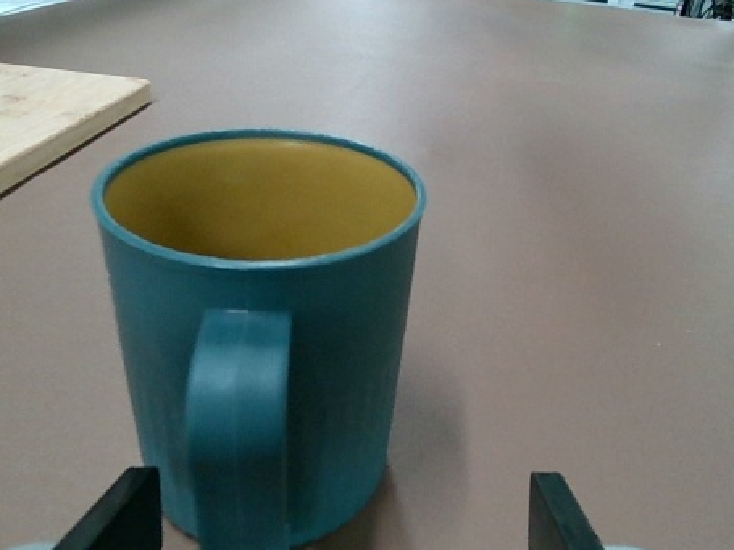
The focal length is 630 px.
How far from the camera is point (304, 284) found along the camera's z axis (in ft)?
0.42

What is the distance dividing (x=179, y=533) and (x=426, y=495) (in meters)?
0.07

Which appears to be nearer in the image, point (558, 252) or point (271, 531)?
point (271, 531)

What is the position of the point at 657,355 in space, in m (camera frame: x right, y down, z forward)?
(0.123, 0.034, 0.262)

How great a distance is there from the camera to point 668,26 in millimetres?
1142

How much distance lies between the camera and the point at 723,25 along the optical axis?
123.3 centimetres

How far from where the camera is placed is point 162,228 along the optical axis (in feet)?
0.58

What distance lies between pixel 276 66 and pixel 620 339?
485 millimetres

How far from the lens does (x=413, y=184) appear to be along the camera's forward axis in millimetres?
164

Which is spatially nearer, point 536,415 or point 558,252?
point 536,415

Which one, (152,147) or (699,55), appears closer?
(152,147)

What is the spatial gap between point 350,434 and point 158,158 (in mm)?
91

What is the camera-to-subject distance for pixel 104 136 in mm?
428

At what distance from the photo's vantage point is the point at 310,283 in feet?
0.42

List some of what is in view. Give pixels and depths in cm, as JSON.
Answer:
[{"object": "cup", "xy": [263, 321], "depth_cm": 12.7}]

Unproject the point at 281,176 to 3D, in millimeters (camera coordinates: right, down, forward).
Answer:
(-27, -31, 195)

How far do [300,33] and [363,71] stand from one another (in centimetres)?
19.7

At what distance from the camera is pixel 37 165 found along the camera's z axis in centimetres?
37.0
